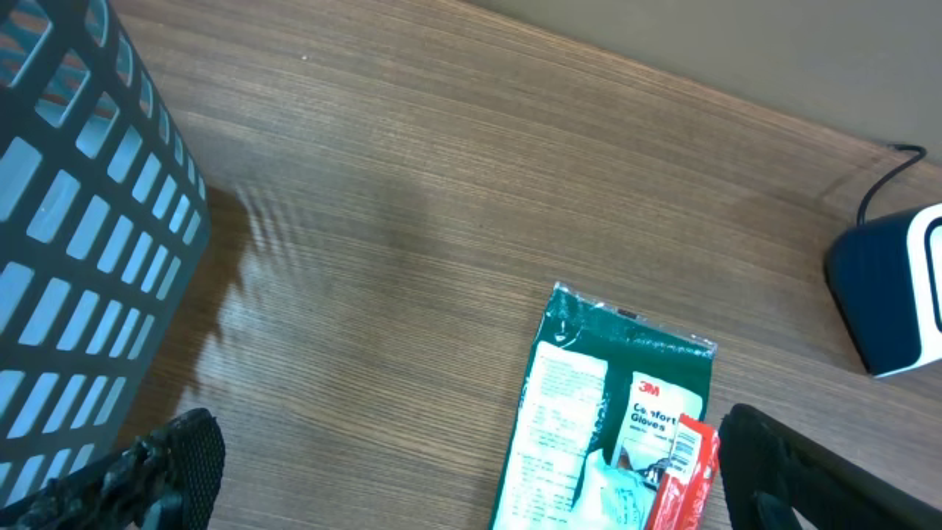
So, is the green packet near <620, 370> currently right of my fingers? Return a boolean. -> true
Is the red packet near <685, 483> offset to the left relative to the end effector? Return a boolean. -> false
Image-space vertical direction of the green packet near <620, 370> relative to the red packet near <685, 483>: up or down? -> up
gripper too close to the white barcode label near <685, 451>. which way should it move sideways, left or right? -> left
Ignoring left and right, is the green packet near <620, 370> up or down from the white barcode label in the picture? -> up
